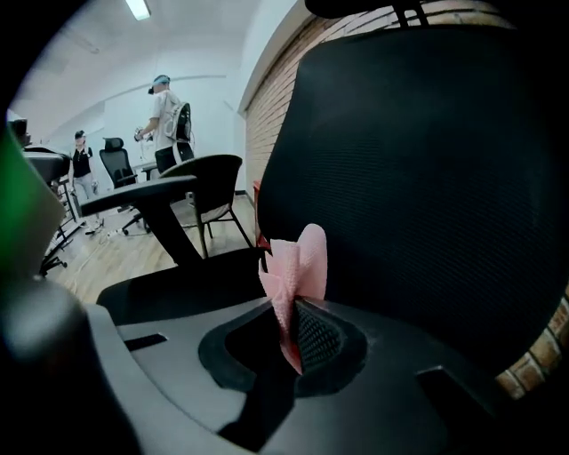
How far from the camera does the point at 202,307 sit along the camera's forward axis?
203mm

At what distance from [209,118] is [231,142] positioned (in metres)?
0.57

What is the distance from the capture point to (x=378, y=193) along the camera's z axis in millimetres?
124

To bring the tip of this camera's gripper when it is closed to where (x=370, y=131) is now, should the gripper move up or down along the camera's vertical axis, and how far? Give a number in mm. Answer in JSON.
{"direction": "up", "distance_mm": 164}

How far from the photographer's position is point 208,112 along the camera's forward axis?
160.0 centimetres

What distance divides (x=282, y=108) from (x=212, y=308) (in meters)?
1.00

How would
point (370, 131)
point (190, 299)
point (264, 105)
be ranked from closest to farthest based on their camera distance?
point (370, 131)
point (190, 299)
point (264, 105)

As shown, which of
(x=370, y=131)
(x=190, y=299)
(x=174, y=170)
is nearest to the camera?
(x=370, y=131)

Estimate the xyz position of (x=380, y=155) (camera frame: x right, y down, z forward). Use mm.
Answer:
(103, -78, 118)

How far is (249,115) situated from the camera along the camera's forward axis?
60.28 inches

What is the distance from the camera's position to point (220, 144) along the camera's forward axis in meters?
1.92

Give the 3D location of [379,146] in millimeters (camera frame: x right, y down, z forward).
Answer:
(102, -89, 116)

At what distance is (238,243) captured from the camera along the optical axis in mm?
1112

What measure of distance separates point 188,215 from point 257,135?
3.574 feet

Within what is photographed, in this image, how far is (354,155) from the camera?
14.1 centimetres

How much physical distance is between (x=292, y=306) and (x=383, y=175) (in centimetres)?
15.5

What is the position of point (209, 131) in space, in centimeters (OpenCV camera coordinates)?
(-126.1, -159.0, 175.5)

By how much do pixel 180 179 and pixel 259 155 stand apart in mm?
1235

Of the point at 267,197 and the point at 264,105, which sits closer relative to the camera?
the point at 267,197

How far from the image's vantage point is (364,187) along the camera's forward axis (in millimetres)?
136

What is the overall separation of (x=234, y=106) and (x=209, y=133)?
1.984 feet

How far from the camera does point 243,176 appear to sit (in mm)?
2273

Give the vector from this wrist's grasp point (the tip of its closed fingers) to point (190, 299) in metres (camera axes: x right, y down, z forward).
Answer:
(-0.175, 0.085, 0.100)

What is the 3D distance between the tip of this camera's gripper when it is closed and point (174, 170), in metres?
0.56

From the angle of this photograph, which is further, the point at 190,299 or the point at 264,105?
the point at 264,105
